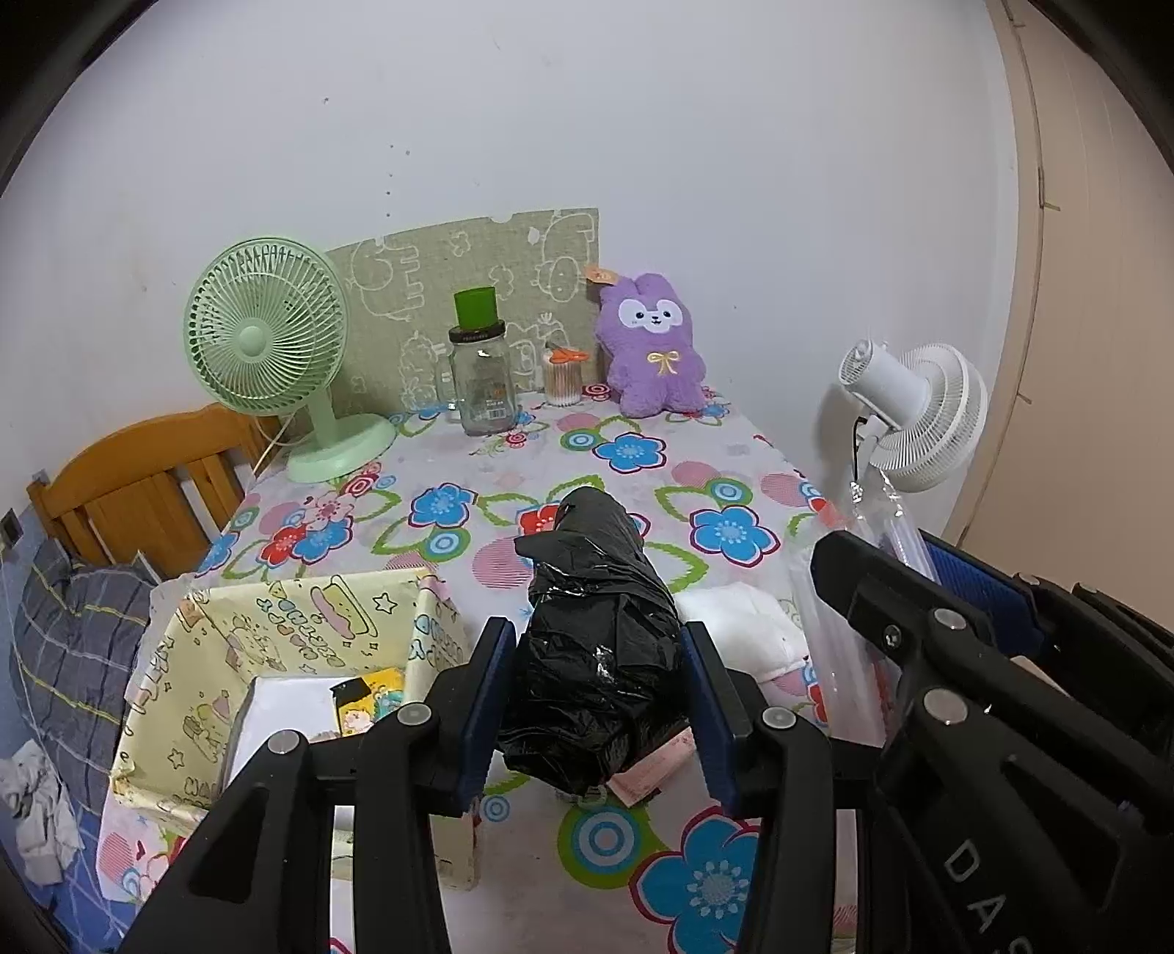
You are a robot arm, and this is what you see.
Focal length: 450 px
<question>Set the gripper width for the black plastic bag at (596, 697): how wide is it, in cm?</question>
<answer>4.0</answer>
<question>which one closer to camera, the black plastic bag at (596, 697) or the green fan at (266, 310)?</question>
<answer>black plastic bag</answer>
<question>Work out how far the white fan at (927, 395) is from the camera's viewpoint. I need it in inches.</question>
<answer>23.5</answer>
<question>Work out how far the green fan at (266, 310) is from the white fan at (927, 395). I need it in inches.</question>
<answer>37.3</answer>
